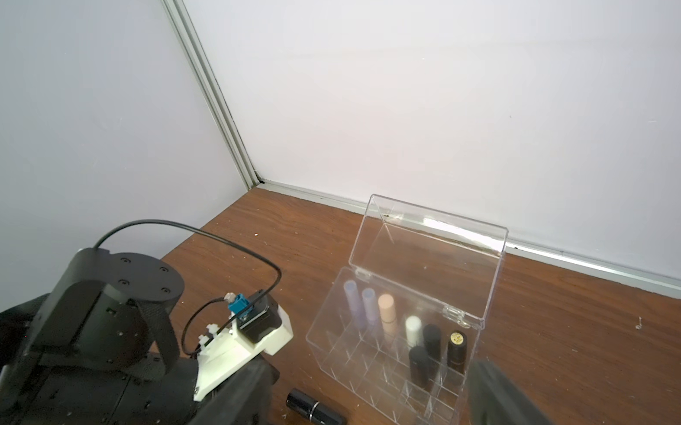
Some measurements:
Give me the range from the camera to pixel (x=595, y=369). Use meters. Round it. approx. 0.33 meters
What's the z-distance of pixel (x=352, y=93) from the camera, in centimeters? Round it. approx. 50 centimeters
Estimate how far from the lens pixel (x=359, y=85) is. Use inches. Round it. approx. 19 inches
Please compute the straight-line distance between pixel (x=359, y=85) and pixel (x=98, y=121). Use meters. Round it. approx. 0.49 meters
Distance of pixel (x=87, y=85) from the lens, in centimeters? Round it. approx. 54 centimeters
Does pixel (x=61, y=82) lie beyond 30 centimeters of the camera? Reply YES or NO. YES
